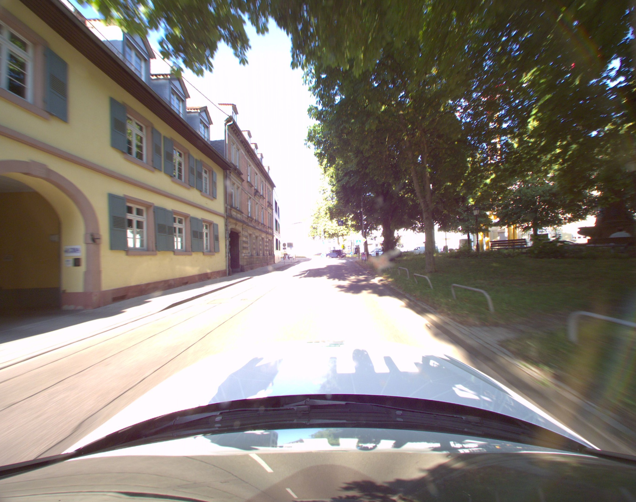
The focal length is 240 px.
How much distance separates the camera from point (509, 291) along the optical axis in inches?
247

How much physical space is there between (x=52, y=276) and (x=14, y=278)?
1.28 m

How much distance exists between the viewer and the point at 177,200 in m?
11.8

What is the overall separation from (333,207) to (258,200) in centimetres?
927

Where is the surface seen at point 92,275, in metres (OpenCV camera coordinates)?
(-7.14, 0.78, 7.40)

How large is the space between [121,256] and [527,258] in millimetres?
15847

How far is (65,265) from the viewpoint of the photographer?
8.12m

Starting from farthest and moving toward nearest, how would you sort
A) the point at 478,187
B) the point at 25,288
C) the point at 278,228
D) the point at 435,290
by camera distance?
the point at 278,228 > the point at 478,187 > the point at 25,288 > the point at 435,290

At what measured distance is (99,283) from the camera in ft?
24.8

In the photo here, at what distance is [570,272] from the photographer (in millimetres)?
7302

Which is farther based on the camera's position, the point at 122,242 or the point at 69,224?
the point at 122,242

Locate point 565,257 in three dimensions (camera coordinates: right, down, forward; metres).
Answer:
(9.52, 0.32, 9.32)

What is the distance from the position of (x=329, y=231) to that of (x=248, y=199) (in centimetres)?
3821

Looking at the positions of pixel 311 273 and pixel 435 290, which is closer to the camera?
pixel 435 290

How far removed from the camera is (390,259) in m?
21.1

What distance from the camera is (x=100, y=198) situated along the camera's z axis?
25.5 feet

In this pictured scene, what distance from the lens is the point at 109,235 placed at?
7973 mm

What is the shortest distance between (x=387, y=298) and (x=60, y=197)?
1025 cm

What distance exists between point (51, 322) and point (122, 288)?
260 centimetres

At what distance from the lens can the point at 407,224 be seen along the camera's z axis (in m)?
21.3

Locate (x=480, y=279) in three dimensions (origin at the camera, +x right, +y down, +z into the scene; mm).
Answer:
(5613, 1058, 8453)

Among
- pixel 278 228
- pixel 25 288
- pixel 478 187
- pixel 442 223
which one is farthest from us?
pixel 278 228

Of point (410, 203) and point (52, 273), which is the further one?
point (410, 203)
